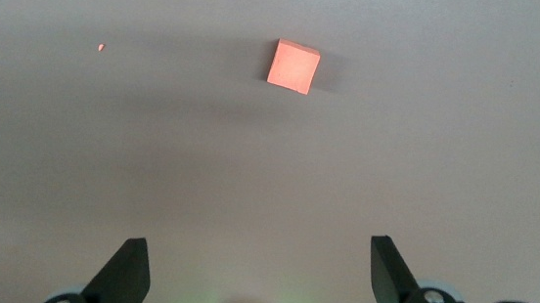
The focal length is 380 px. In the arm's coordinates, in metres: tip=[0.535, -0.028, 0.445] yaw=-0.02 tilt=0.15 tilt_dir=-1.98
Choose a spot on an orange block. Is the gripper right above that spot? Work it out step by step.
Orange block: at (294, 64)
Where the gripper would land: (290, 76)
Offset right in the picture ≈ 0.006 m
Offset up in the picture ≈ 0.016 m
Picture right, in the arm's axes = (cos(yaw), sin(yaw)) = (cos(-0.02), sin(-0.02)) = (1.000, -0.020)
Picture up, in the arm's axes = (-sin(yaw), cos(yaw)) = (0.020, 1.000)
Move = offset right × picture right + offset up × picture up = 0.006 × (1.000, -0.020) + 0.016 × (0.020, 1.000) = (0.006, 0.016) m
New position = tip + move = (0.535, -0.028) + (0.006, 0.016) = (0.541, -0.012) m
Distance to move = √(0.006² + 0.016²) = 0.017 m
Lined up (within 0.02 m)? 0.017 < 0.02, so yes
